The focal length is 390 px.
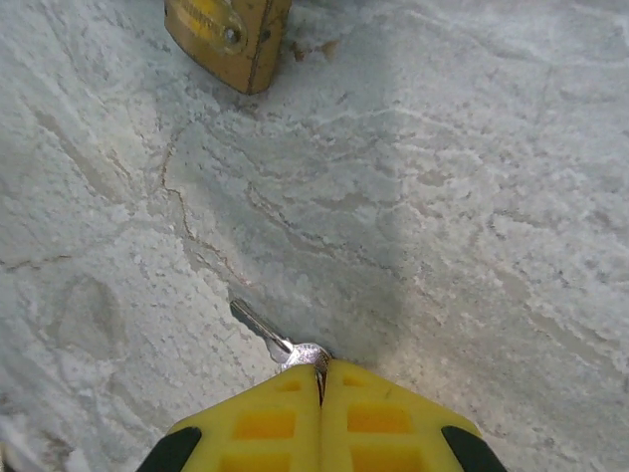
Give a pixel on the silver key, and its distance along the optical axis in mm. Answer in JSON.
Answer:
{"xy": [268, 332], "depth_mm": 104}

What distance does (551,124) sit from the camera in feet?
0.240

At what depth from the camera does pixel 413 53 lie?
8.1 centimetres

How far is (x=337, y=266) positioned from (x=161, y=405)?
0.077 m

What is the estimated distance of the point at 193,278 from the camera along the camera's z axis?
11.1 cm

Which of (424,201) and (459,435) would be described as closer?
(459,435)

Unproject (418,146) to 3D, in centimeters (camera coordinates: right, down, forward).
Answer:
(2.2, -1.9, 8.3)

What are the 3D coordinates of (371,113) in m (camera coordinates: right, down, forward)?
(0.013, -0.027, 0.086)

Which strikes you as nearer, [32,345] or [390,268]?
[390,268]

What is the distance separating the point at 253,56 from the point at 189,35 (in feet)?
0.054

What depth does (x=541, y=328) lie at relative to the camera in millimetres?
78

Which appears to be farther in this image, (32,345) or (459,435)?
(32,345)

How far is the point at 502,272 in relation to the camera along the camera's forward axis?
3.13 inches

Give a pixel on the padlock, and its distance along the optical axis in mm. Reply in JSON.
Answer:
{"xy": [228, 33], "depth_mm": 79}

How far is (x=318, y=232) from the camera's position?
0.310ft

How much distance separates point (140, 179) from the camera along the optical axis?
0.115m

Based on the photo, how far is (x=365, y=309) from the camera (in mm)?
92

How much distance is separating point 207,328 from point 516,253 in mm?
82
